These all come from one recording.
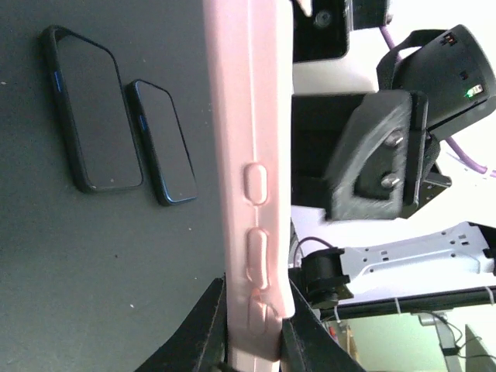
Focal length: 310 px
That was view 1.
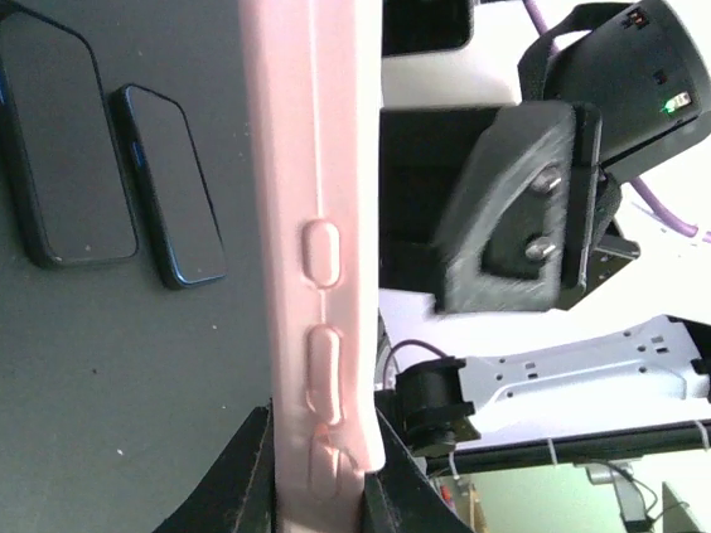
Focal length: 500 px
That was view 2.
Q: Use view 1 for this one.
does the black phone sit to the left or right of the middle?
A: left
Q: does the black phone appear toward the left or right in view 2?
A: left
